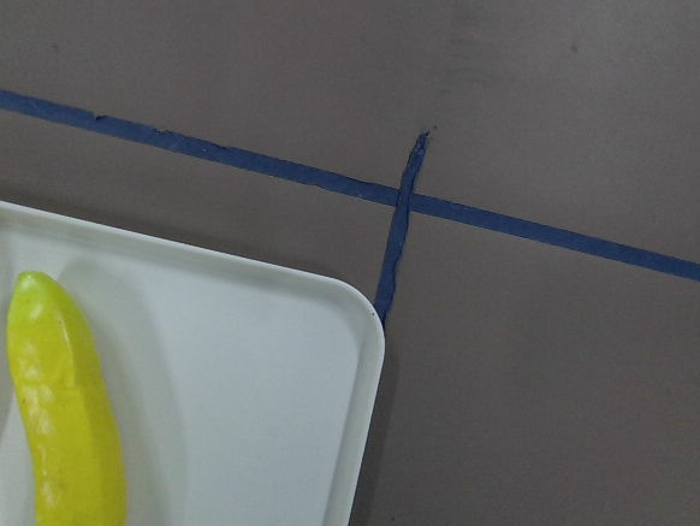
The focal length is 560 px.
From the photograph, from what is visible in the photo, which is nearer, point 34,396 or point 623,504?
point 34,396

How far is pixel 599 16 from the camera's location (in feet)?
1.077

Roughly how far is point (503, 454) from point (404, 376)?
0.068 m

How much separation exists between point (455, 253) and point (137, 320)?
0.169 meters

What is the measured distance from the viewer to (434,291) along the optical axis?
0.301 m

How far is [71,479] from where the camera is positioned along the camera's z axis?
0.243m

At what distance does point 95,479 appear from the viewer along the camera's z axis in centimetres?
24.5

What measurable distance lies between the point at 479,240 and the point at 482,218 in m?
0.012

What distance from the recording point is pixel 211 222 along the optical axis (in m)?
0.290

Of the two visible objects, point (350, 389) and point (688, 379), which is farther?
point (688, 379)

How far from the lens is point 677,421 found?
311 mm

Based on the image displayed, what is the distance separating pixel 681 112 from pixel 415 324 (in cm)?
20.3

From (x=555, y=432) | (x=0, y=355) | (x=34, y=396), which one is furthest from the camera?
(x=555, y=432)

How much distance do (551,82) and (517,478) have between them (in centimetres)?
22.0

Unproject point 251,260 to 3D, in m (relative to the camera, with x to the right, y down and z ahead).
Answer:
(-0.049, -0.001, 0.280)

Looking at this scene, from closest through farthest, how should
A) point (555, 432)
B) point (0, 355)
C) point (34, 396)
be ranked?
point (34, 396)
point (0, 355)
point (555, 432)

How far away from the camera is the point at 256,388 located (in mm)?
282

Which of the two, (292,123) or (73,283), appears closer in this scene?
(73,283)

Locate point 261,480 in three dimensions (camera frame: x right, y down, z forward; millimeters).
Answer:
(-44, 108, 278)

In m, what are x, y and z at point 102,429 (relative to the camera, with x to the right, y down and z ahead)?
(-0.112, 0.076, 0.253)

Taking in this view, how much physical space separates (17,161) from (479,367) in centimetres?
26.1

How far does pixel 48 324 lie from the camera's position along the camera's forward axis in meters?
0.249

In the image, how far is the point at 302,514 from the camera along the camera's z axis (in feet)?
0.912
